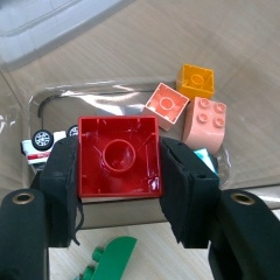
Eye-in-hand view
Judging from the image, how far is the red brick at column 106, row 175 from the orange brick at column 197, row 81?
[A] 12.5 in
[B] 7.9 in
[B]
what depth is pixel column 132, row 67 at
[A] 21.9 in
[B] 11.3 in
[B]
i need the depth for the small white toy car at column 40, row 145
[A] 7.5 in
[B] 15.7 in
[A]
The red brick at column 106, row 175 is how far from the camera?
[A] 2.0 in
[B] 3.8 in
[C] 1.0 in
[B]
Could you tell me how far apart the small white toy car at column 40, row 145 and pixel column 149, row 82 really are?
[A] 5.7 in
[B] 9.0 in
[A]
Between pixel column 277, row 84 and pixel column 132, row 67, what's the distance?
[A] 52.0 in
[B] 11.6 in
[C] 5.5 in
[D] 24.6 in
[C]
Which of pixel column 149, row 82 and pixel column 81, row 192 is at the greater distance from the camera?
[A] pixel column 149, row 82
[B] pixel column 81, row 192
[A]
Roughly how much farther back than pixel column 69, row 180 is pixel column 277, row 84?
[A] 5.6 in
[B] 2.6 in
[A]
